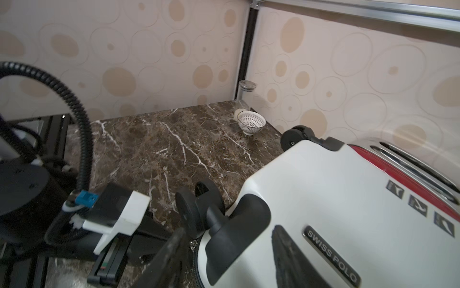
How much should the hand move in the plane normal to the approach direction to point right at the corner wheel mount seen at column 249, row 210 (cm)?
Right by 2.0 cm, then down by 4.8 cm
